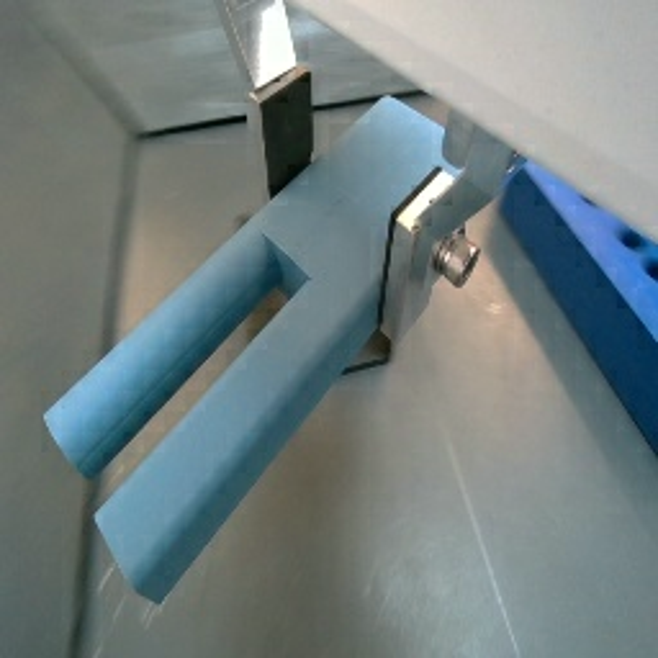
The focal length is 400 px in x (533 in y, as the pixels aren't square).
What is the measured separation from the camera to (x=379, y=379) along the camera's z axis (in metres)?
0.314

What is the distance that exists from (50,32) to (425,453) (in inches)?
20.91

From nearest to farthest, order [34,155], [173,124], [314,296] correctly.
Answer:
[314,296]
[34,155]
[173,124]

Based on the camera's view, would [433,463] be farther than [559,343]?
No

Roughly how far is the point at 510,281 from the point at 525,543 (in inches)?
6.84

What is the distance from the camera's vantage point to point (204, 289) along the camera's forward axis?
140mm

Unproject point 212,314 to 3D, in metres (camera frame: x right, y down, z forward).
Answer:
(-0.038, -0.004, 0.140)

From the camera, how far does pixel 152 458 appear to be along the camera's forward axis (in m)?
0.114

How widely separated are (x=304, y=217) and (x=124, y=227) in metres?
0.321

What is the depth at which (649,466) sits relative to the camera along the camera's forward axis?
0.903 ft

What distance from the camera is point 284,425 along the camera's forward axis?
12.4cm

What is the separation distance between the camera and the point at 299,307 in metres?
0.134

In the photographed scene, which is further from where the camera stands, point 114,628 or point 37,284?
point 37,284

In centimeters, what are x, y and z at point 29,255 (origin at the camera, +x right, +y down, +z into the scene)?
(-23.1, -4.3, 31.4)

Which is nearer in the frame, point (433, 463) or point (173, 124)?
point (433, 463)

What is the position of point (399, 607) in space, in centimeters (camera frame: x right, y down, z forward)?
(4.7, 12.6, 24.0)

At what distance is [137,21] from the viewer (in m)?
0.464

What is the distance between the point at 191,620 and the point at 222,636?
0.021 meters

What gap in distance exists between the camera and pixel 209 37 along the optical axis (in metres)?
0.471

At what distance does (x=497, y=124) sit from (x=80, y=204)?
1.325ft

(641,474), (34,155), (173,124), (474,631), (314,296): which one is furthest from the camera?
(173,124)

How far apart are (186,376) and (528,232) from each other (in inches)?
13.14

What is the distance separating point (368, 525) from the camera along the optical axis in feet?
0.863
